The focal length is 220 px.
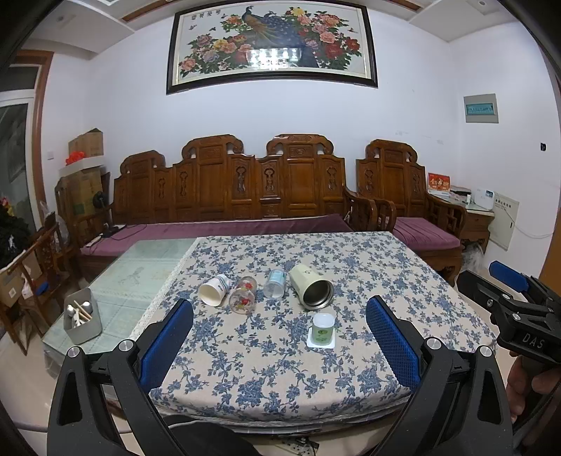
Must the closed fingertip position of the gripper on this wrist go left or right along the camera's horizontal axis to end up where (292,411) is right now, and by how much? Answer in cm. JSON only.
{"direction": "right", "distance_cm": 2.2}

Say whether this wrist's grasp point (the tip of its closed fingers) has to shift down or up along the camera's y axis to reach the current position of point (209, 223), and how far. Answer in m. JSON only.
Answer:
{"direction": "up", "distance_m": 0.146}

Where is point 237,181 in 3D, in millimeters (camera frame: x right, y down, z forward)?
(-337, -448, 1627)

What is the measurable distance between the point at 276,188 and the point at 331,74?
1094 millimetres

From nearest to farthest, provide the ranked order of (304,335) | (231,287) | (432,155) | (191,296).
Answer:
1. (304,335)
2. (191,296)
3. (231,287)
4. (432,155)

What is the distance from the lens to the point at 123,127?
57.63 inches

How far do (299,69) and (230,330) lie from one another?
6.025 ft

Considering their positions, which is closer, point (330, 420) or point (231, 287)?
point (330, 420)

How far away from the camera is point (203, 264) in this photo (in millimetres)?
777

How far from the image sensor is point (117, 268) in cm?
74.3

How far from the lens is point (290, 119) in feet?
4.998

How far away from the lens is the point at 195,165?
62.96 inches

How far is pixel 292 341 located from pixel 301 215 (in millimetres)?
1287

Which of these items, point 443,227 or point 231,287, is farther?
point 443,227

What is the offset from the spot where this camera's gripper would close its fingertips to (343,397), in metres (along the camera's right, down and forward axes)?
(0.116, 0.258, 0.176)

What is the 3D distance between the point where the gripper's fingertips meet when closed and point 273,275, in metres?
0.493

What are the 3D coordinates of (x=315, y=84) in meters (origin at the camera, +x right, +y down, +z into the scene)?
(0.286, -1.253, 1.408)

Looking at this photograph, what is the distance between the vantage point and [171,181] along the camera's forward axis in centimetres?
161.9

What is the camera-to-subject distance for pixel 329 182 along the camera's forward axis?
5.343 ft

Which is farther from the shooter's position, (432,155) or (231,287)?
(432,155)

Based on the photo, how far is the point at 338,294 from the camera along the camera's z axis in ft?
1.979

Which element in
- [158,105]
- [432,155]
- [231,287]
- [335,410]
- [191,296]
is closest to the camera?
[335,410]

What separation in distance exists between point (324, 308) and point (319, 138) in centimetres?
141.1

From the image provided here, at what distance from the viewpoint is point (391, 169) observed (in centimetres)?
159.3

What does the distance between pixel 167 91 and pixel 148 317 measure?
186.2 cm

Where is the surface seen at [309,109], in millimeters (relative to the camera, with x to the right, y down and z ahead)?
(237, -1031, 1491)

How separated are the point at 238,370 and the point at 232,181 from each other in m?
1.468
